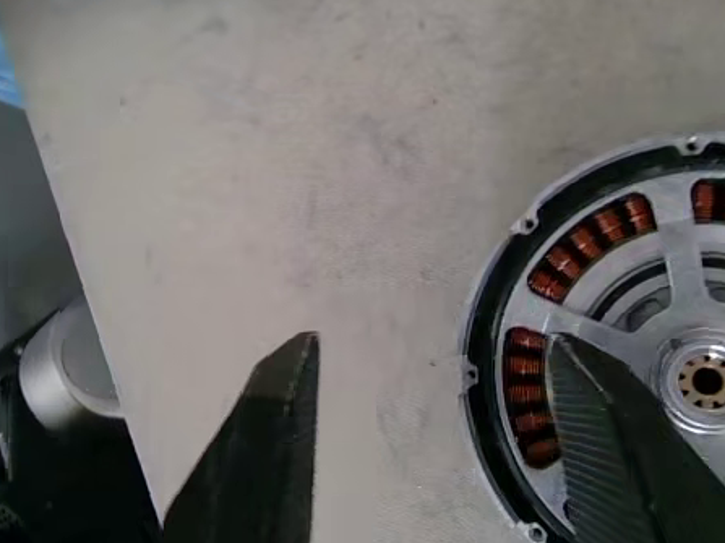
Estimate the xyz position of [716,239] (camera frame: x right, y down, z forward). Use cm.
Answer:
(6.5, -0.6, 11.5)

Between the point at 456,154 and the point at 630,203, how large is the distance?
0.058 m

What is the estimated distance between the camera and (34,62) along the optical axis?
0.243 m

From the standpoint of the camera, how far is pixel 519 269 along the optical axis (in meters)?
0.129

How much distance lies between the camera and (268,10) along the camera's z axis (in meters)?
0.195

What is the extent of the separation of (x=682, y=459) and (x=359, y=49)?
0.477ft

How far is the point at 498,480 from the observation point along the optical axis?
0.116 m

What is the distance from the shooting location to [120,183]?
0.221 m

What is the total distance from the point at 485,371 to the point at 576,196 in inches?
1.57

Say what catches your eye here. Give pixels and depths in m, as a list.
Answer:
- motor housing (707,381): 0.112 m

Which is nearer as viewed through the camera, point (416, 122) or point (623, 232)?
point (623, 232)

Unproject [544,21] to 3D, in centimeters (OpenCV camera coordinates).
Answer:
(4.7, -6.4, 16.2)

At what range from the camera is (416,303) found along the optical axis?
6.73 inches

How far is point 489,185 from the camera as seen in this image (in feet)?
0.544

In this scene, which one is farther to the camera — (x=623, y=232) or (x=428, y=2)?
(x=428, y=2)

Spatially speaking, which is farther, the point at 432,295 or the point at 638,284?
the point at 432,295

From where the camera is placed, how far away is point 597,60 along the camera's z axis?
15.5 centimetres

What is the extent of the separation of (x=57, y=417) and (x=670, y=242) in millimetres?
357
